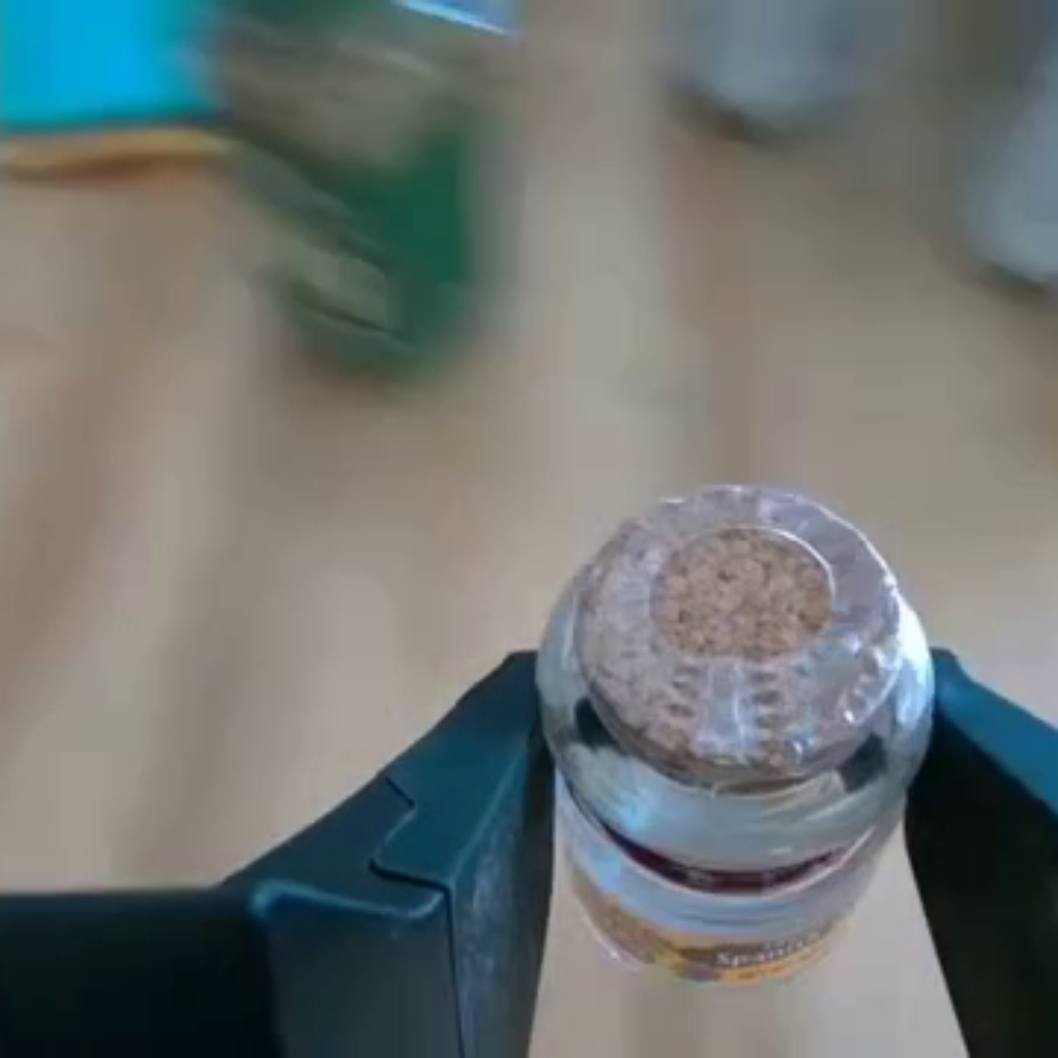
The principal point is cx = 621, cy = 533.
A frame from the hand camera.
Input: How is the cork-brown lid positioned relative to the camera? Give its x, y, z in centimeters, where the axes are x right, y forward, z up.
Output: [1.0, 8.8, -0.6]
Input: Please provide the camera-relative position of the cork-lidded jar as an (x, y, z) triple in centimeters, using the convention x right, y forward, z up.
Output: [0.8, 8.3, -1.3]
